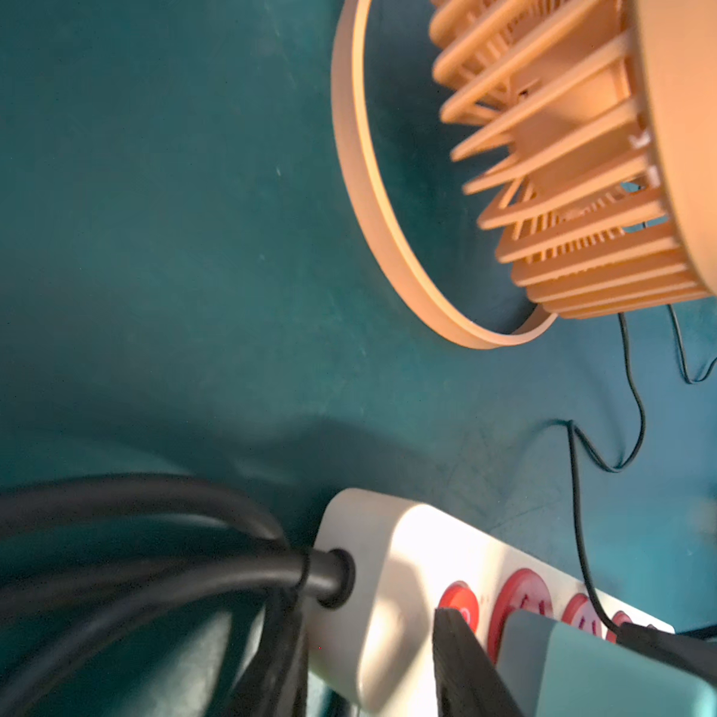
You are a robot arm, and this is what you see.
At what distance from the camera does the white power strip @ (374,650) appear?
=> 0.084m
